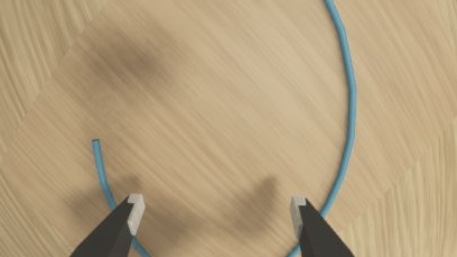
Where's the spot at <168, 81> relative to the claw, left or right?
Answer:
Left
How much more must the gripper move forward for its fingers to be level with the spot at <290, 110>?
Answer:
0.054 m
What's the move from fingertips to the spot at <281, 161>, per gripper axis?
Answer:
Right 0.050 m, up 0.004 m and forward 0.045 m
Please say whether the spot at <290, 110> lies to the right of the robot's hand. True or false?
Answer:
True
